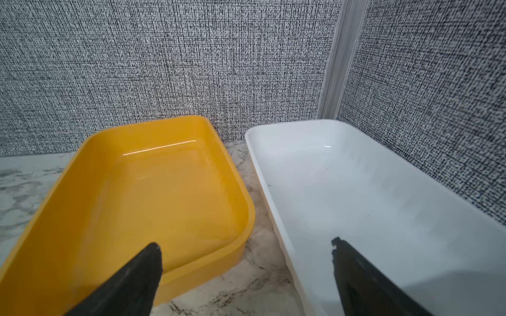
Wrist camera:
If I wanted my jaws lined up with the yellow tray at pixel (150, 183), how far would I slide sideways?
Left 19.7 cm
Determine if the end effector, advanced 30 cm along its pointing direction, would still be short of the yellow tray at pixel (150, 183). Yes or no?
No
